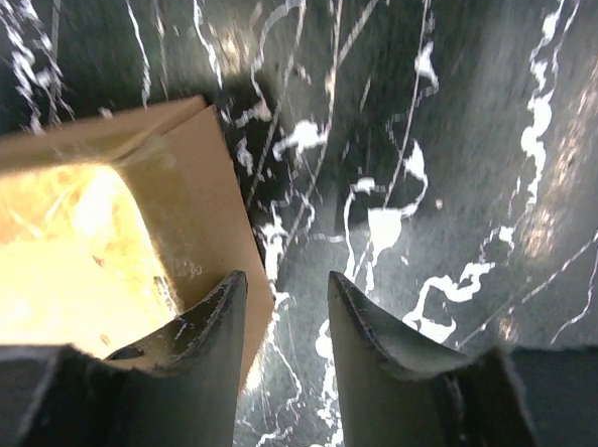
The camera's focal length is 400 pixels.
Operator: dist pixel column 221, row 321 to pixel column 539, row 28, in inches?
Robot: Approximately 4.8 inches.
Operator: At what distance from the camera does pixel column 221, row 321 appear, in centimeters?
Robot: Approximately 9.5 centimeters.
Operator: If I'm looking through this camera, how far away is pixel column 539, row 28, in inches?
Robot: Approximately 4.6 inches.
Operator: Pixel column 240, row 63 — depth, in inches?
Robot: Approximately 5.5 inches.
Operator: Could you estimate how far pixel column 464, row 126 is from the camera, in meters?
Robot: Approximately 0.135 meters.
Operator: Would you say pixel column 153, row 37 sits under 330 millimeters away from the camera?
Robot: Yep.
